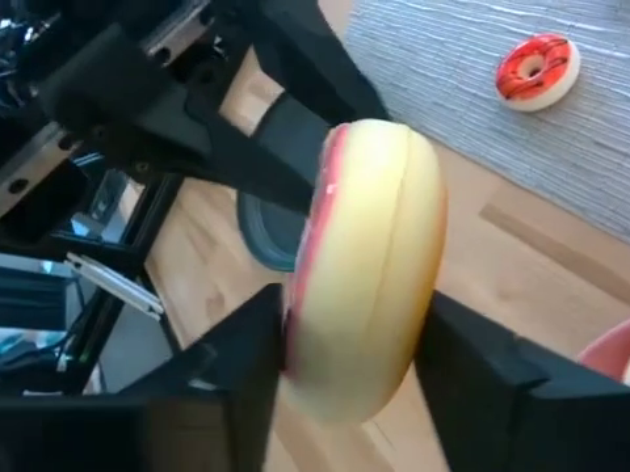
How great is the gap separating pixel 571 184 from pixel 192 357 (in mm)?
265

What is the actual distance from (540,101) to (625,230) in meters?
0.093

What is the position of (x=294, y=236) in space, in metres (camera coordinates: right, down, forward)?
(-0.019, 0.001, 0.406)

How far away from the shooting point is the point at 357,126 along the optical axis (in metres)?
0.094

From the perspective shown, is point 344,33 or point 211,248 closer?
point 344,33

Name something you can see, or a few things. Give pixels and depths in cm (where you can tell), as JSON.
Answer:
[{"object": "ring", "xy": [361, 333]}, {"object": "red donut", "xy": [537, 68], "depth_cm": 27.2}]

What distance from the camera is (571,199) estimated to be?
0.257m

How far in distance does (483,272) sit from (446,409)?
0.719ft

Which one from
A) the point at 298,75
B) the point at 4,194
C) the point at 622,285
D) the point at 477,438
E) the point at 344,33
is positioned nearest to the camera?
the point at 477,438

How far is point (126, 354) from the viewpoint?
627 mm

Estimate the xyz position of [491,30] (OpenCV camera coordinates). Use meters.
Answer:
(0.132, -0.153, 0.318)

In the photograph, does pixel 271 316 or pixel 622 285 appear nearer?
pixel 271 316

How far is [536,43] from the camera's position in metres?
0.273

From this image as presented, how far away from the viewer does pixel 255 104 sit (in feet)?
1.719

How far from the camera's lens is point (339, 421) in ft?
0.320

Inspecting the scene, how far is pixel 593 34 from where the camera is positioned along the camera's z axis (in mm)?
267

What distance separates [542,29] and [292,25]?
254mm

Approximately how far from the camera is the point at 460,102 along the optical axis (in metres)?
0.325
